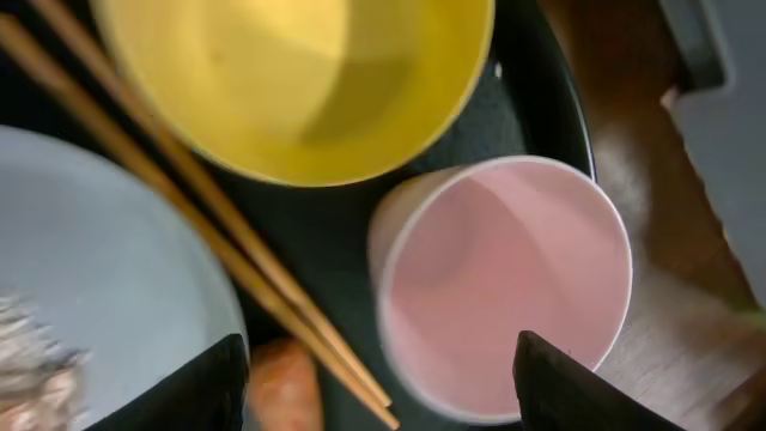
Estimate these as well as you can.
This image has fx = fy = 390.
Would a small move of the gripper to the camera's left take it farther from the wooden chopsticks at (211, 193)? Return JSON.
=> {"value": "no"}
If the camera swivels sideways, in which direction, left or right, is the wooden chopsticks at (211, 193) lost before it is ever centred? Return JSON.
=> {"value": "right"}
